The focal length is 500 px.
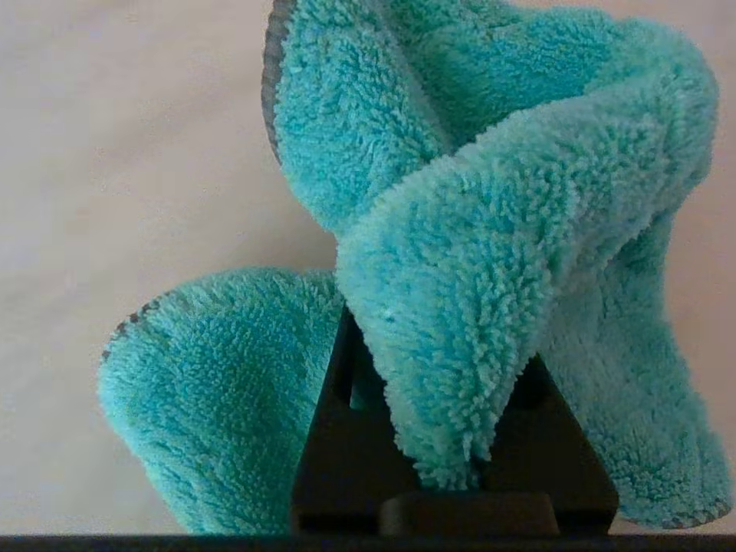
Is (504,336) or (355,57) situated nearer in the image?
(504,336)

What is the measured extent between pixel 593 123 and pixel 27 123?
0.547 feet

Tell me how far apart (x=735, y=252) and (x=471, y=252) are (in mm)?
144

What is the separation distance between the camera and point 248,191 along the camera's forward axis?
6.28 inches

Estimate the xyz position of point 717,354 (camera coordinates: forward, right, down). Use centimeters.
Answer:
(15.2, 11.3, 2.5)

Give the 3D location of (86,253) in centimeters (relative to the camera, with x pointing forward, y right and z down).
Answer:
(15.3, -8.6, -0.7)

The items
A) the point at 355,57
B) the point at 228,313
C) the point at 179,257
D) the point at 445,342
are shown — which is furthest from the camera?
the point at 179,257

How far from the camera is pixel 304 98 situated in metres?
0.101

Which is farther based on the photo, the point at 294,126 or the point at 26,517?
the point at 26,517

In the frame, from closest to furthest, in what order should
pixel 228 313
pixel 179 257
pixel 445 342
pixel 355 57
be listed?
pixel 445 342 < pixel 355 57 < pixel 228 313 < pixel 179 257

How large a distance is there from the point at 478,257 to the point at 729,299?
134 millimetres

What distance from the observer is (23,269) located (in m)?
0.151

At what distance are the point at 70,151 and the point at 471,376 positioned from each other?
15.0 centimetres

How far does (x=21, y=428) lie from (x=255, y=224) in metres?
0.087

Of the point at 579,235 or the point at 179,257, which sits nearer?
the point at 579,235

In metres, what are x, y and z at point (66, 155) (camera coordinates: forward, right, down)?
(0.158, -0.096, -0.038)

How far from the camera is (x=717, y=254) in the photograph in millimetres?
163

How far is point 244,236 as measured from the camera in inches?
6.14

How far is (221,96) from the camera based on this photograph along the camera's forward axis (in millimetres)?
166

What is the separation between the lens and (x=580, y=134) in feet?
0.266

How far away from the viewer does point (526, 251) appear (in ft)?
0.247

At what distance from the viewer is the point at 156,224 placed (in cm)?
15.6
